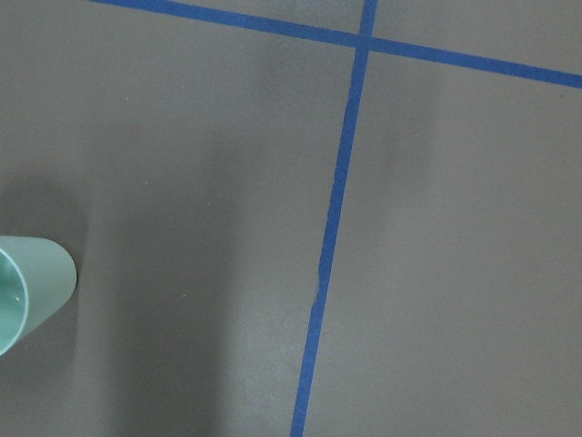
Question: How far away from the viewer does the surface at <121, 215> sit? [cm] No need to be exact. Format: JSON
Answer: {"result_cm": 32}

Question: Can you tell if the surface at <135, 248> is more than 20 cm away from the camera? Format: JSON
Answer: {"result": true}

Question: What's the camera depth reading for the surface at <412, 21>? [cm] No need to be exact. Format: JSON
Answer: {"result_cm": 32}

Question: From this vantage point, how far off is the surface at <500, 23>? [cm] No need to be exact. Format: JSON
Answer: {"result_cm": 33}

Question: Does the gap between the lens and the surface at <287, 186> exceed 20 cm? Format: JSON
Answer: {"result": true}

